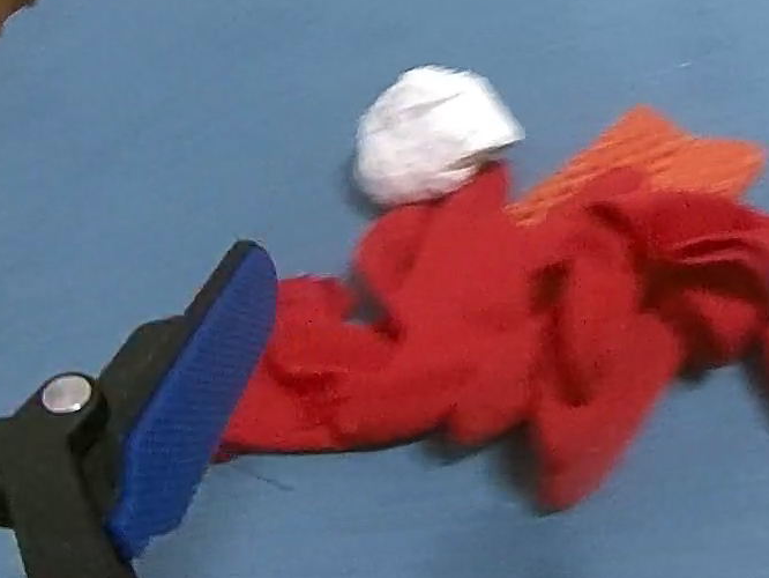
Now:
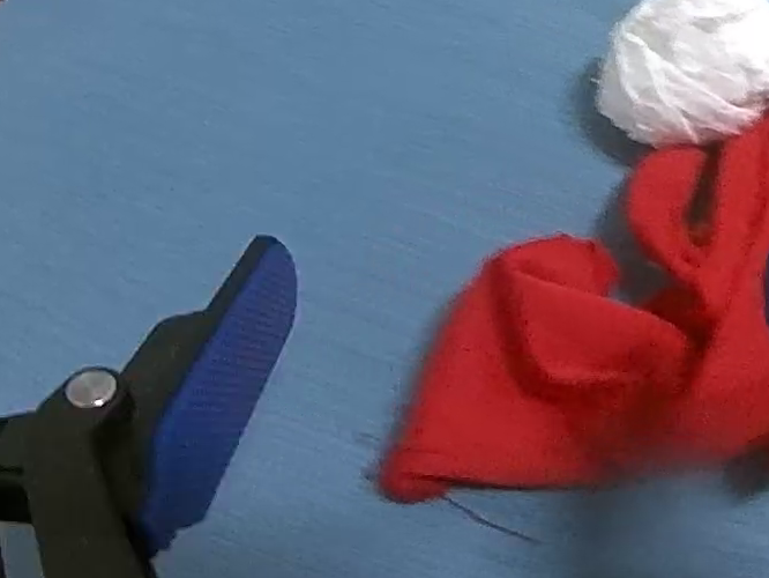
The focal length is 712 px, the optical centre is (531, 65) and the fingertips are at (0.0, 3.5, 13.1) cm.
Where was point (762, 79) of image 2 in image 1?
[466, 147]
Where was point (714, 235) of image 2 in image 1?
[413, 270]
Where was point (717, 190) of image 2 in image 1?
[427, 235]
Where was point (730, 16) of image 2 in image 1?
[439, 101]
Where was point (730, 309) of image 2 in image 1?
[419, 322]
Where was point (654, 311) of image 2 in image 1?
[374, 327]
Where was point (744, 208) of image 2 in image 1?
[442, 249]
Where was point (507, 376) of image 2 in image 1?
[264, 374]
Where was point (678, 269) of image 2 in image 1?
[384, 296]
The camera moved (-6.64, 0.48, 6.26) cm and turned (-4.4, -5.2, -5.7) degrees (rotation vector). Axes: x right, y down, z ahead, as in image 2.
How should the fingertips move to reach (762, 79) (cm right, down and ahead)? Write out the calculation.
Match in image 1: (466, 147)
Lens distortion: small
Corrected for the turn = (466, 147) rotated by (4.4, 5.2, 5.7) degrees = (526, 88)
Shift in x = 526 - 762 = -236 px
Pixels from centre = 526 - 531 = -5 px
Depth = (focal length · move right - pixels from centre · move ahead) / shift = (712 · (-6.64) - (-5) · 6.26) / (-236) = (-4727.68 - (-31.3)) / (-236) = -4696.38 / (-236) = 19.9 cm
Right of the camera ≈ 6.7 cm
Down from the camera ≈ 0.4 cm
From the fingertips = (right, down, depth) - fingertips = (6.7, 0.4, 19.9) - (0.0, 3.5, 13.1) = (6.7, -3.1, 6.8) cm
Would the fingertips close on that exact spot? no
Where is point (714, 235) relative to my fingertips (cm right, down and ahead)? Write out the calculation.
Match in image 1: (413, 270)
Lens distortion: small
Corrected for the turn = (413, 270) rotated by (4.4, 5.2, 5.7) degrees = (464, 201)
Shift in x = 464 - 714 = -250 px
Pixels from centre = 464 - 531 = -67 px
Depth = (focal length · move right - pixels from centre · move ahead) / shift = (712 · (-6.64) - (-67) · 6.26) / (-250) = (-4727.68 - (-419.42)) / (-250) = -4308.26 / (-250) = 17.2 cm
Right of the camera ≈ 4.6 cm
Down from the camera ≈ 4.3 cm
From the fingertips = (right, down, depth) - fingertips = (4.6, 4.3, 17.2) - (0.0, 3.5, 13.1) = (4.6, 0.8, 4.1) cm
Would the fingertips close on that exact spot? no
